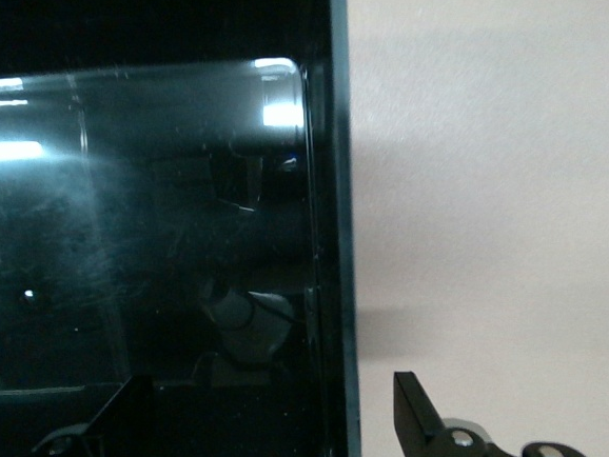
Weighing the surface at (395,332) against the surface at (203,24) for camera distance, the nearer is the surface at (203,24).
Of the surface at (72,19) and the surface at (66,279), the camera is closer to the surface at (72,19).
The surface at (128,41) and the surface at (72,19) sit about 2.1 cm from each other.
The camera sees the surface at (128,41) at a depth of 17.3 cm.
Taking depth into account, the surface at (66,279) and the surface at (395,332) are 16.9 cm apart.
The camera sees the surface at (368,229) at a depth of 19.8 cm.
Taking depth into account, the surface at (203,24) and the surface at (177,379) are 17.1 cm apart.
